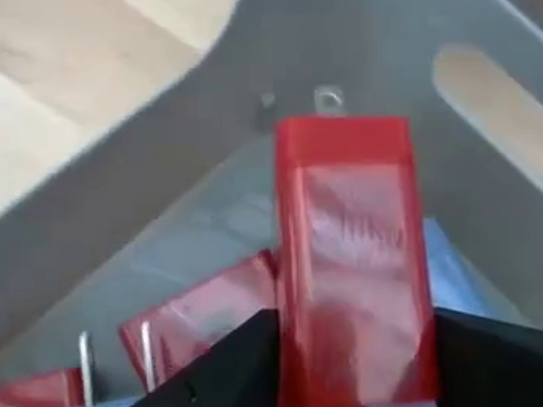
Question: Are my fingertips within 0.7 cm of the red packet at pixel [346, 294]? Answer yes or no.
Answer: no

